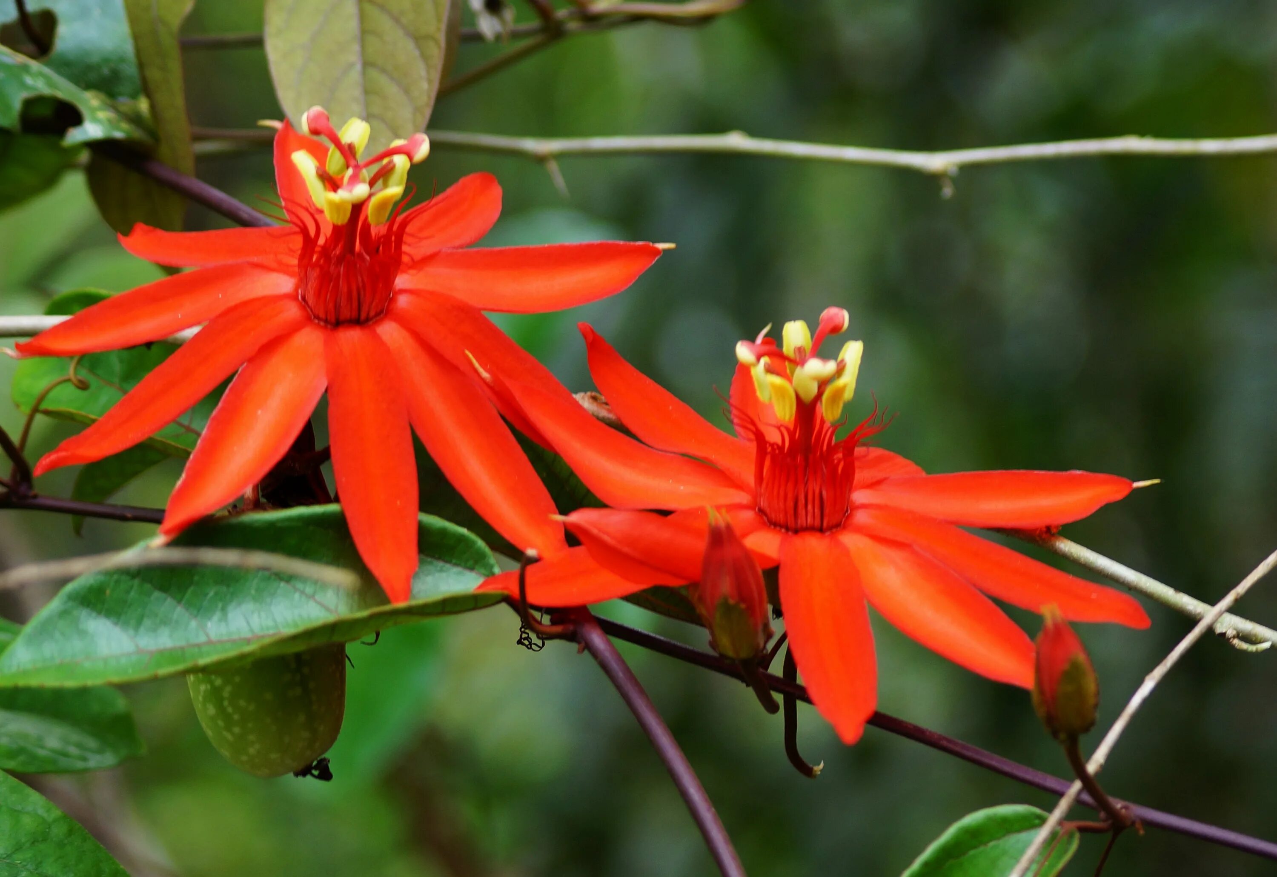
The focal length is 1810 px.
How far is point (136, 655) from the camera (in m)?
0.284
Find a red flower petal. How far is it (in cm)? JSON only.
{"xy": [1003, 569], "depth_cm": 30.5}
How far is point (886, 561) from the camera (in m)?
0.308
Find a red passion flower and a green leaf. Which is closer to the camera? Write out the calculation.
Red passion flower: pixel (810, 517), depth ~ 31.8 cm
Green leaf: pixel (105, 384), depth ~ 37.4 cm
Depths: 31.8 < 37.4
Closer to the camera: red passion flower
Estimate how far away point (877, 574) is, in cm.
30.6
